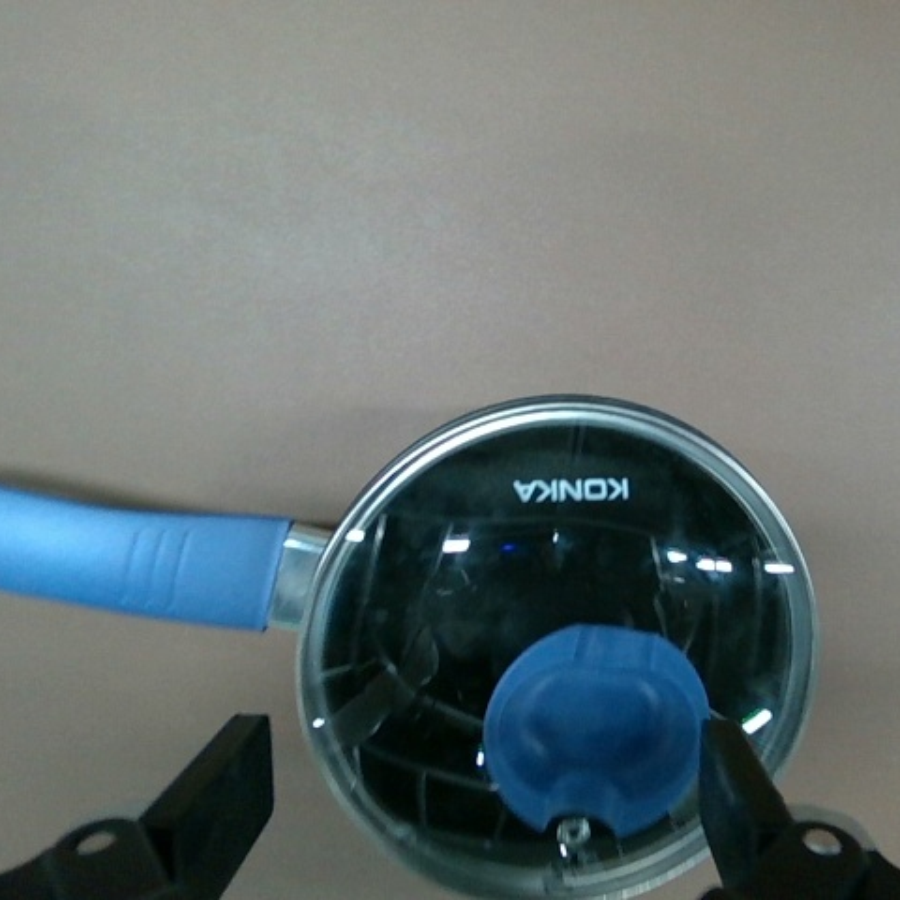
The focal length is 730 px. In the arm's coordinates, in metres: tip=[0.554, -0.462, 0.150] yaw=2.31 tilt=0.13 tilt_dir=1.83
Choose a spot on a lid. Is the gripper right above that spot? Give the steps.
Lid: at (539, 516)
Spot straight below the gripper: (477, 629)
Error right in the image: about 0.020 m
Error up in the image: about 0.035 m
Image right, in the arm's axes = (cos(yaw), sin(yaw)) = (cos(2.31), sin(2.31)) = (-0.674, 0.739)
Image up, in the arm's axes = (-sin(yaw), cos(yaw)) = (-0.739, -0.674)
Move = error right * image right + error up * image up = 0.020 * (-0.674, 0.739) + 0.035 * (-0.739, -0.674) = (-0.039, -0.009) m
New position = tip + move = (0.554, -0.462) + (-0.039, -0.009) = (0.515, -0.471) m
Length of the move = sqrt((-0.039)^2 + (-0.009)^2) = 0.040 m
Lined up (within 0.02 m)? 0.040 >= 0.02, so no
